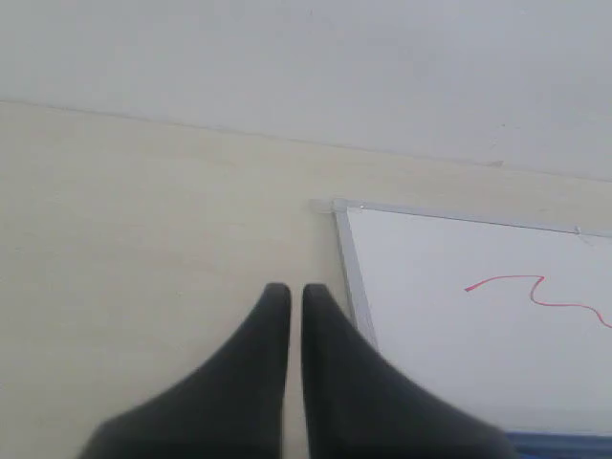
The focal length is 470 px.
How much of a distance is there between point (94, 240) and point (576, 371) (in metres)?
0.42

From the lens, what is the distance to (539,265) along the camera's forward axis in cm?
48.7

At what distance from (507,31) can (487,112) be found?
10.9cm

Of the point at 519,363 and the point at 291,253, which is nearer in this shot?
the point at 519,363

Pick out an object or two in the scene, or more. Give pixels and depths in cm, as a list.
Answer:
- squiggle (532,294): 44.6 cm

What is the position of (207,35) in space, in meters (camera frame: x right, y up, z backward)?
(-0.123, 0.221, -0.607)

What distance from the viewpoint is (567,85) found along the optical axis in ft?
2.10

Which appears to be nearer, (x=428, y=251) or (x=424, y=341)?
(x=424, y=341)

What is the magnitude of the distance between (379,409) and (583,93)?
2.344ft

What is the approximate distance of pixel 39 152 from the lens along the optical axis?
538 millimetres

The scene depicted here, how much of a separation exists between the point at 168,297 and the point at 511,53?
52.2 centimetres

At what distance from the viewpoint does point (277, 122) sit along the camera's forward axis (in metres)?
0.67

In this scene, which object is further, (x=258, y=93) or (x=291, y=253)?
(x=258, y=93)

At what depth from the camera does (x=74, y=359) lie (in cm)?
32.6

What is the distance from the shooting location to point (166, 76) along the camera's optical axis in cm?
63.3

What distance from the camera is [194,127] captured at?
0.66 metres

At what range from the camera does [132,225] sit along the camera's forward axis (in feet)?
1.48

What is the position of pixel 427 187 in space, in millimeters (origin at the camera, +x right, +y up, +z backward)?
(161, 27, -612)
